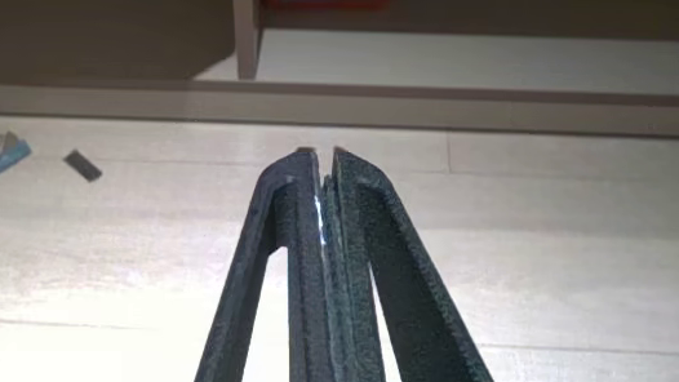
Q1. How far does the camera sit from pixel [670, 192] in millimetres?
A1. Roughly 926 millimeters

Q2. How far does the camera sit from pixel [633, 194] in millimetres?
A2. Roughly 921 millimeters

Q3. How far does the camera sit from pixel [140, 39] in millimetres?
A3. Roughly 899 millimeters

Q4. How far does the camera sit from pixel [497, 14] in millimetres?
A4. Roughly 944 millimeters

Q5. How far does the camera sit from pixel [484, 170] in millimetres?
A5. Roughly 925 millimeters

